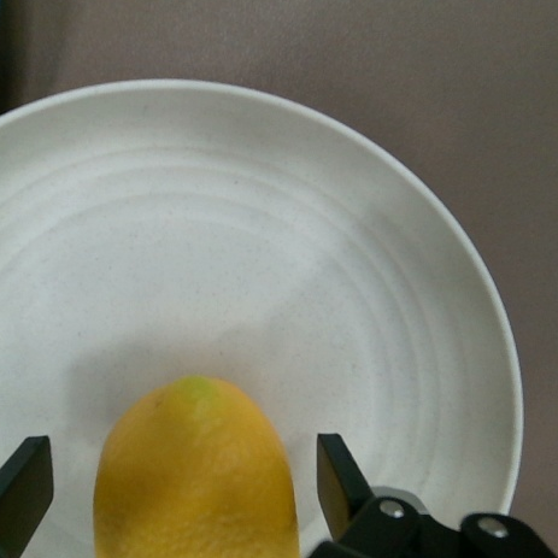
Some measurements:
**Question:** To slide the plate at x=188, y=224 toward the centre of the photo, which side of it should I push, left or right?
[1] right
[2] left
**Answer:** 2

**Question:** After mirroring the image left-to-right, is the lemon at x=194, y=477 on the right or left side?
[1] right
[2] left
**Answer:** 1

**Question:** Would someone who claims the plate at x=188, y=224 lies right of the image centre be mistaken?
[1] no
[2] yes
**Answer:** 2

